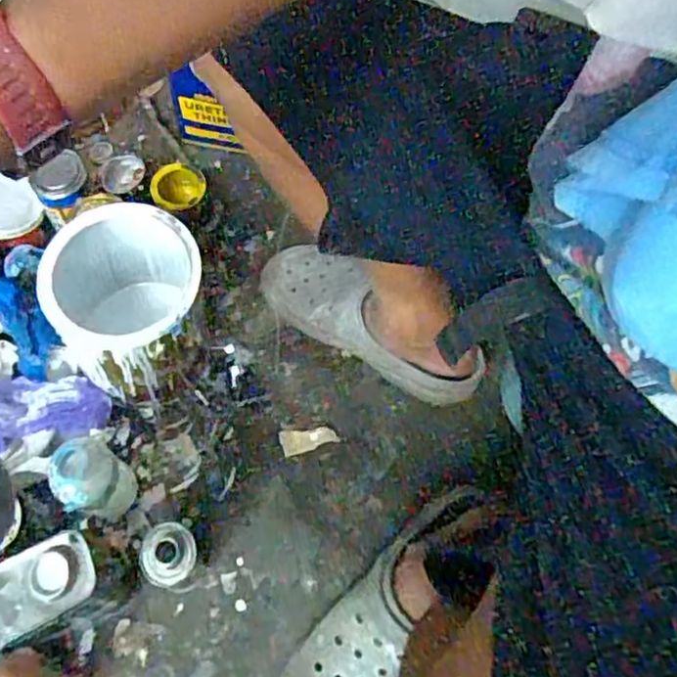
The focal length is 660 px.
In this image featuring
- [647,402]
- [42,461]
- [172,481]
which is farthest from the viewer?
[172,481]

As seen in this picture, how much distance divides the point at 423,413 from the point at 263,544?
0.231 metres

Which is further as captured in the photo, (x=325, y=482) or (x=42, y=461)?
(x=325, y=482)

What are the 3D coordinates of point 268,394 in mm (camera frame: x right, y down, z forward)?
(-93, 63, 832)

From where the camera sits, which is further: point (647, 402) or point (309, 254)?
point (309, 254)

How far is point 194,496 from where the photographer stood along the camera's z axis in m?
0.783

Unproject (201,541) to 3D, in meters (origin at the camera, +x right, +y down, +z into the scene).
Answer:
(-0.159, 0.215, 0.766)

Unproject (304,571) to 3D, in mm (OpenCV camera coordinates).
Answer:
(-46, 239, 768)

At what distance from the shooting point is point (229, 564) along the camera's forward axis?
76.4 cm

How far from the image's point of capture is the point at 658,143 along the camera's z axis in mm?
286

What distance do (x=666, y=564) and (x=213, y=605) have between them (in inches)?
20.55

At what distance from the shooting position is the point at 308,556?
775 mm

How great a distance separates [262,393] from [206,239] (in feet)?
0.740

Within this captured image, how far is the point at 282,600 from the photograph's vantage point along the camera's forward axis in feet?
2.478

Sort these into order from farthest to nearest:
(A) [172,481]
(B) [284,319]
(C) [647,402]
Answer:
1. (B) [284,319]
2. (A) [172,481]
3. (C) [647,402]

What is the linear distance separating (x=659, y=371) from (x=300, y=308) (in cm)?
51.9

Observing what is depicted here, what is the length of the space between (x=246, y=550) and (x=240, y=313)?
0.276m

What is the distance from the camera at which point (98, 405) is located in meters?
0.753

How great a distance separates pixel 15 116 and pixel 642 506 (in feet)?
1.105

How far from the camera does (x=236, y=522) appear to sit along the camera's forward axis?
781 mm

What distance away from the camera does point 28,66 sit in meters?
0.202

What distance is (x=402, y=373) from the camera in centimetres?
80.4
